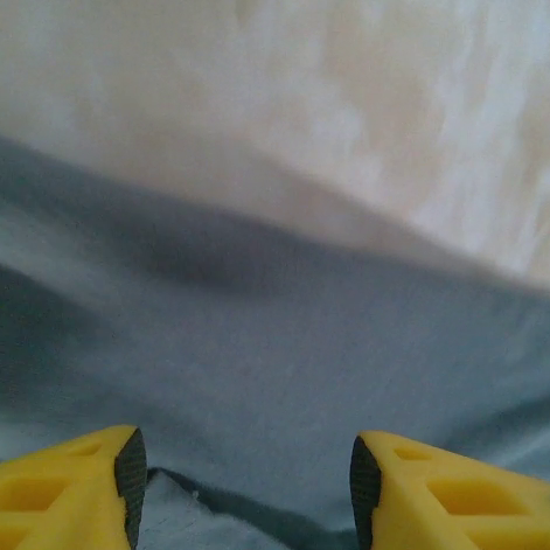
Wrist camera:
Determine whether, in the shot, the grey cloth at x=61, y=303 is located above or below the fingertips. In the shot, the grey cloth at x=61, y=303 is above the fingertips.
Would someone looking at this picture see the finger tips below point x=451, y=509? No.
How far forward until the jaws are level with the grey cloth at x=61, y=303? 4.0 centimetres in the pointing direction.
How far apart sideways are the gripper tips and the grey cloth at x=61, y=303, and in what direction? I'd say 5.1 centimetres to the left.
